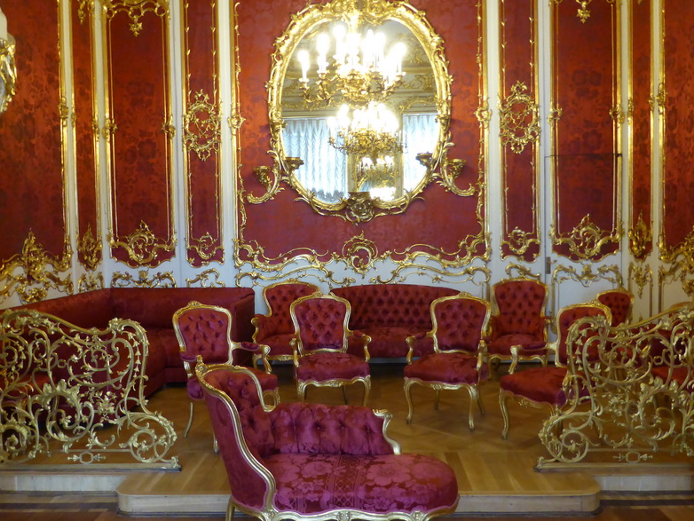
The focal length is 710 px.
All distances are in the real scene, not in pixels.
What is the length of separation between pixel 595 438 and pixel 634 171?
11.1 feet

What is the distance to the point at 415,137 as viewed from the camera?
7.41 m

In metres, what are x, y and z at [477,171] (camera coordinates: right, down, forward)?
(1.37, -0.93, 7.43)

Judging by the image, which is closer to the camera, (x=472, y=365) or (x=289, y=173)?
(x=472, y=365)

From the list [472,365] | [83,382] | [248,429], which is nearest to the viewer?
[248,429]

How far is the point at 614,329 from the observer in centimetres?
426

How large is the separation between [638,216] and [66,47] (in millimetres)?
5824

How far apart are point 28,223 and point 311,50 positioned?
3.31 m

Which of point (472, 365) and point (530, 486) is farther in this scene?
point (472, 365)

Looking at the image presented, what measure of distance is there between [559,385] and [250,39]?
488 cm

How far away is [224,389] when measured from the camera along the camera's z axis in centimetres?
348

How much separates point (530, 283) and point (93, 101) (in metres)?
4.84

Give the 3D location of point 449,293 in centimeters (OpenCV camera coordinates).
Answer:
(104, 33, 716)

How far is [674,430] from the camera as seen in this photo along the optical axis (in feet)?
14.3

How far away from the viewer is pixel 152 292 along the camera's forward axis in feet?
24.1

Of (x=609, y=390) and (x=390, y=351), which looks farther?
(x=390, y=351)

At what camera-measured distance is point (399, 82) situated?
6.33 m

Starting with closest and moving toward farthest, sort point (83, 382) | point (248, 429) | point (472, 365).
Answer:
point (248, 429) < point (83, 382) < point (472, 365)

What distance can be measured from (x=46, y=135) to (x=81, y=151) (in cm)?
70

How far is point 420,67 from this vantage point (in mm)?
7414

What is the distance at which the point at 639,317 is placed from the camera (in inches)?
280

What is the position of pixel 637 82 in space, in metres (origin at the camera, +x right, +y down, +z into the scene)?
(2.87, -1.76, 7.00)

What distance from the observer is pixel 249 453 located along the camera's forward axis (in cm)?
331
